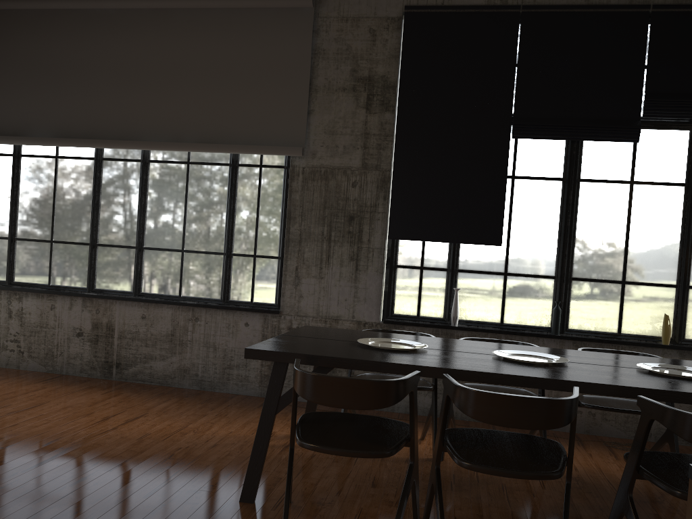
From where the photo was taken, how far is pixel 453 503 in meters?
4.12

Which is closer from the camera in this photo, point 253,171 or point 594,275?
point 594,275

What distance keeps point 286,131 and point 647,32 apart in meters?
3.87

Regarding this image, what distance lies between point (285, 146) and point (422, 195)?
159cm

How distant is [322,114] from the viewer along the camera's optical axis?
6.65 metres

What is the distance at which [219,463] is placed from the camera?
4.56 metres

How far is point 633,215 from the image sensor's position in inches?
244

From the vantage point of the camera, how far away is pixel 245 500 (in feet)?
12.7

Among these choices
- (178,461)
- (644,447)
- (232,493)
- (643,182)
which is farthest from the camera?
(643,182)

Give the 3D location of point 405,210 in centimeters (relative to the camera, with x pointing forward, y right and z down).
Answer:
(652, 64, -74)

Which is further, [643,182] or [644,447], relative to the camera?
[643,182]

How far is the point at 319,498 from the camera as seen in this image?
404cm

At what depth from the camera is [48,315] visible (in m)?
7.28

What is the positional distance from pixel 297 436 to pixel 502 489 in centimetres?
187

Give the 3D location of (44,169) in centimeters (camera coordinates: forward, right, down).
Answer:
(738, -372, -134)

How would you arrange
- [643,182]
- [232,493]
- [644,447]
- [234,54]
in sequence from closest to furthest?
[644,447] → [232,493] → [643,182] → [234,54]

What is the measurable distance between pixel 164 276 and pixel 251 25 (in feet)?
9.97

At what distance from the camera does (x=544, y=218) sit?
635 cm

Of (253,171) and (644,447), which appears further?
(253,171)

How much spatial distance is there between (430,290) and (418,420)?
1395mm

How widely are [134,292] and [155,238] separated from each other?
2.25 ft

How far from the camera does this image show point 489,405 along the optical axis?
3.08 metres

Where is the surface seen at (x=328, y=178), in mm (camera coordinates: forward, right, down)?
(6643, -191, -1110)
